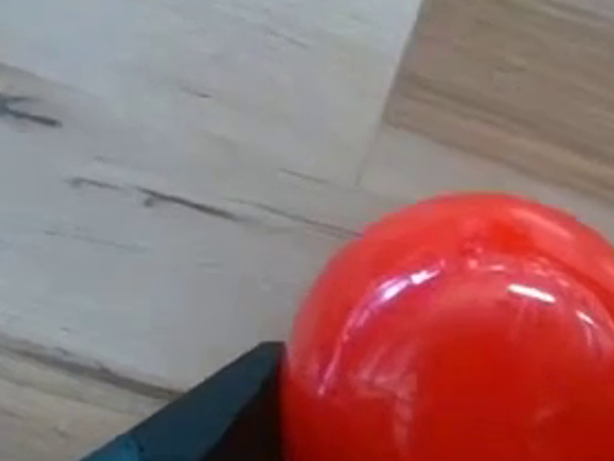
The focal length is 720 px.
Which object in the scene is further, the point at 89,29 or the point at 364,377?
the point at 89,29

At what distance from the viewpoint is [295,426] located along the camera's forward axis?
89 mm

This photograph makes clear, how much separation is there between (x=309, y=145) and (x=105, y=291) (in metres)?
0.046

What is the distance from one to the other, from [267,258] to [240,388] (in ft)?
0.156

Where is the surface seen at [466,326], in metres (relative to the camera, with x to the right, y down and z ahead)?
(0.018, 0.011, 0.080)

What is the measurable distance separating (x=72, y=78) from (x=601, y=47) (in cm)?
9.7

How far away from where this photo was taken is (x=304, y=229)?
5.21 inches

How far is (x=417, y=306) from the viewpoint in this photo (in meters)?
0.082

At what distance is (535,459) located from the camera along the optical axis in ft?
0.256

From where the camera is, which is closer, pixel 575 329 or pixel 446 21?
pixel 575 329

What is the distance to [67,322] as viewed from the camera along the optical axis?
139 mm

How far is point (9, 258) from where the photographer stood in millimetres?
141

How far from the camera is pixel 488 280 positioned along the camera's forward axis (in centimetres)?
8.2

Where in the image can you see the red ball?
(482, 388)

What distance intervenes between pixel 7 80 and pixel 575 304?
112mm

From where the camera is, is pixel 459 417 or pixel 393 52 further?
pixel 393 52

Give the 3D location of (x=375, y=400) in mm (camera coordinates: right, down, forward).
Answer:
(8, 20, 82)

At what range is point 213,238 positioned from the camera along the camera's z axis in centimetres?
13.5
